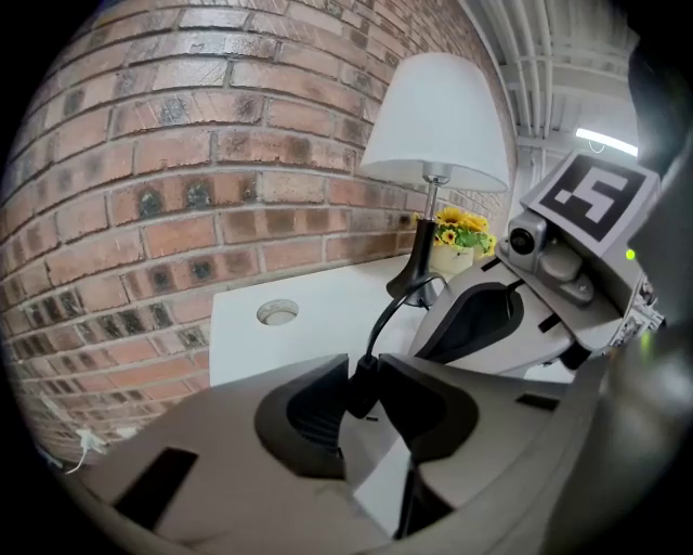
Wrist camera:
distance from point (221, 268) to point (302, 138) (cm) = 24.9
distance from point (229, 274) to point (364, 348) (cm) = 24.1
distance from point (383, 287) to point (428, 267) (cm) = 8.9
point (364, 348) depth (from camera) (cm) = 17.1
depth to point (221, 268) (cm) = 21.6
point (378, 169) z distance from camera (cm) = 20.9
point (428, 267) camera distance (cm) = 26.7
